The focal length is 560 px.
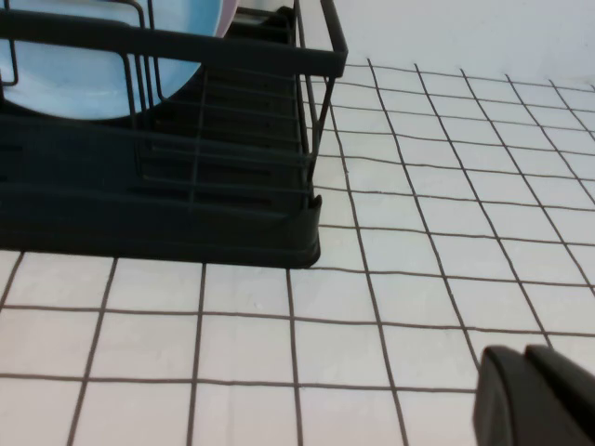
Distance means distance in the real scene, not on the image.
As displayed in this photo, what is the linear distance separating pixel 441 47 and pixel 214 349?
13.80 inches

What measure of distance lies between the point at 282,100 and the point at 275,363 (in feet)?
0.67

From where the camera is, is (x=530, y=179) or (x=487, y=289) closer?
(x=487, y=289)

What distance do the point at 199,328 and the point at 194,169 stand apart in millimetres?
98

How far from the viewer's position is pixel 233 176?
319 mm

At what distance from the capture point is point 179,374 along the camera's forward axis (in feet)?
0.76

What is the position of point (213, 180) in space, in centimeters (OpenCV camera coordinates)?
(-4.3, -2.7, 31.3)

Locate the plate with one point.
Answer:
(93,57)

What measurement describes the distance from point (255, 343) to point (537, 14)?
0.38 m

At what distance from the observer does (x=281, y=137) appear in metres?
0.35

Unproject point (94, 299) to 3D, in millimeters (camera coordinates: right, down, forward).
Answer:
(-87, 31, 250)

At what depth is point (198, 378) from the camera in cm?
23.1

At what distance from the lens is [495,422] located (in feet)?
0.33

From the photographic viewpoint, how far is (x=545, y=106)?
46.4cm

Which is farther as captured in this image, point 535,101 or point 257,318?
point 535,101

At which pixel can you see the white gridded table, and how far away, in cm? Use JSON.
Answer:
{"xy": [279, 354], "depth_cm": 24.6}

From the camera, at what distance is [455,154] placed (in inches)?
15.44

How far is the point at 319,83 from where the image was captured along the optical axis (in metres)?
0.42

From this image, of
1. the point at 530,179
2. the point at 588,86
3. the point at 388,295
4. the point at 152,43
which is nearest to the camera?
the point at 152,43
